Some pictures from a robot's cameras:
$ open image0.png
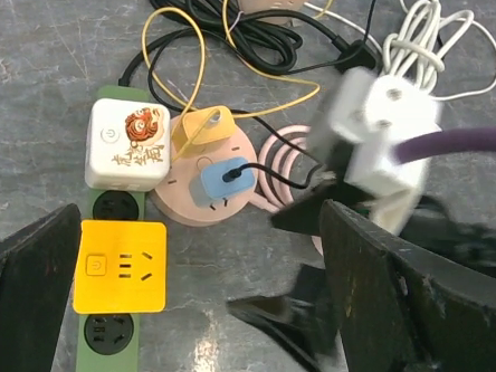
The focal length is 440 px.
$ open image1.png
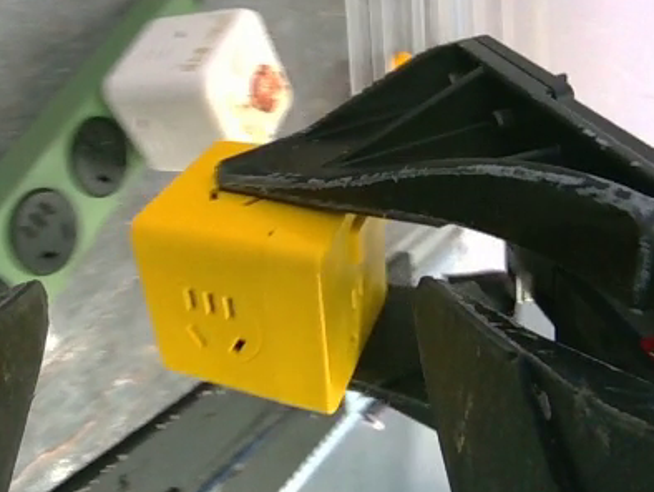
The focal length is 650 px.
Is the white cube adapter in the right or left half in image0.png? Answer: left
